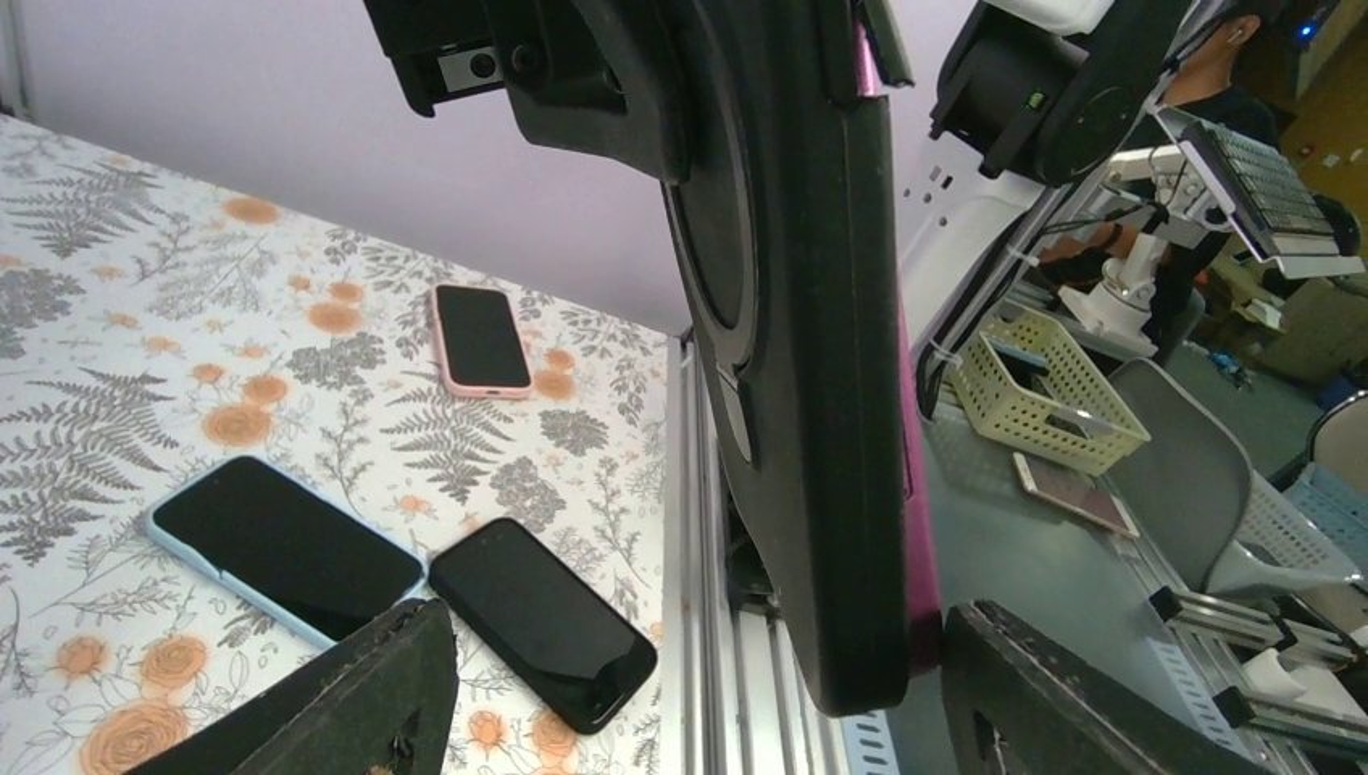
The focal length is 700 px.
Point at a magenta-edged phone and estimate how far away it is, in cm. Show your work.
Position in the image: (481, 359)
Endpoints: (434, 344), (519, 338)
Apparent size = sqrt((519 - 434)^2 + (344 - 338)^2) = 85 px
Real size: about 7.7 cm
Depth = focal length * real size / apparent size = 700 * 7.7 / 85 = 63.4 cm
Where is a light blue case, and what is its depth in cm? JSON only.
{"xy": [163, 540], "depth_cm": 39.4}
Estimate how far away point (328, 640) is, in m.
0.386
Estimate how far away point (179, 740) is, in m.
0.334
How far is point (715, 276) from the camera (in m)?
0.112
